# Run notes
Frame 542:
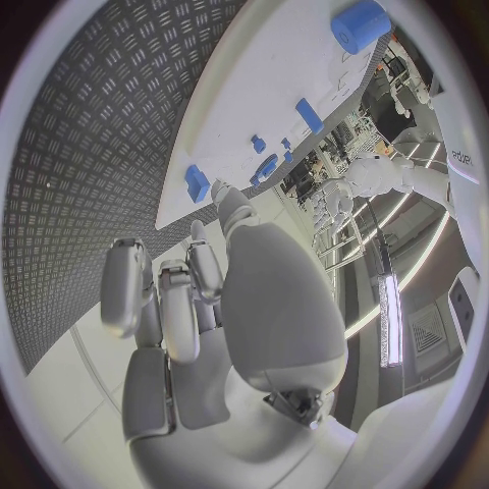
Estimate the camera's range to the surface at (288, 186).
174.5 centimetres
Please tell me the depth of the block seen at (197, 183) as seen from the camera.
12.1 centimetres
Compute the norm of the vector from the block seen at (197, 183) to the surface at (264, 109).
8.5 centimetres
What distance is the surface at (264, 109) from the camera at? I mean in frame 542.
10.3 centimetres
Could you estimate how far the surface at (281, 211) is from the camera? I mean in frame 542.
131.1 centimetres
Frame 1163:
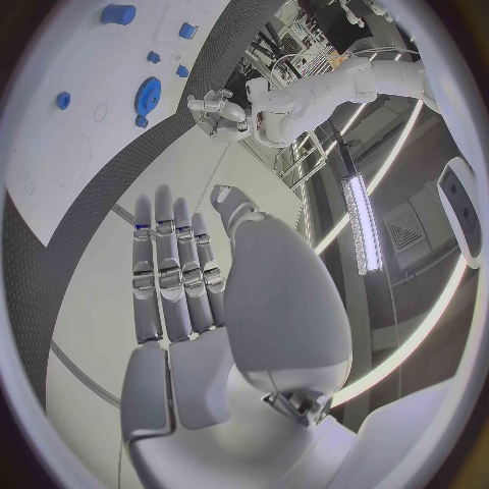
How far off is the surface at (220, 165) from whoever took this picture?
109.4 centimetres
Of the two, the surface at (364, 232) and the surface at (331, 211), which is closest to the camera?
the surface at (364, 232)
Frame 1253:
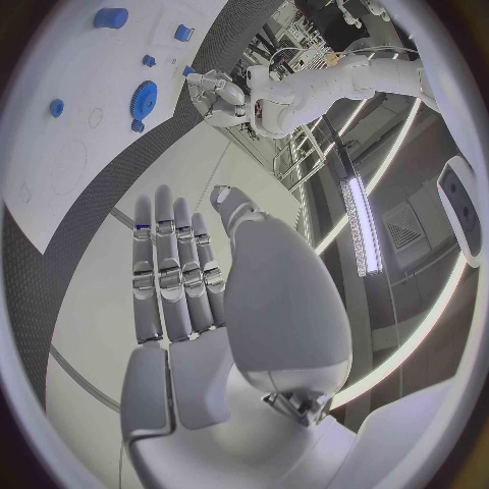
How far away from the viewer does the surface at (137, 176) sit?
31.5 centimetres
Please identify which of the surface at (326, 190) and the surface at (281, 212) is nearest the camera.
the surface at (281, 212)
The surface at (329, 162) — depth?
227.0 centimetres
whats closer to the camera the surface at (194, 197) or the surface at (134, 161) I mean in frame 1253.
the surface at (134, 161)
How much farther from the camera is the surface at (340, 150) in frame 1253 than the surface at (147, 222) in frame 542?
38.4 centimetres
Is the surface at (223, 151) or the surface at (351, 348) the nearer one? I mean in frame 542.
the surface at (223, 151)
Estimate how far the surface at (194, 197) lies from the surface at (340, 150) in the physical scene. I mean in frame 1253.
103.0 centimetres
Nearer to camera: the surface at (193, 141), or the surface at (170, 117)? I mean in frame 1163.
the surface at (170, 117)
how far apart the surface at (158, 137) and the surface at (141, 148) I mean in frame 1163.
6.6 centimetres
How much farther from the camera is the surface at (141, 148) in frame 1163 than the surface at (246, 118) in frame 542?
15.8 centimetres
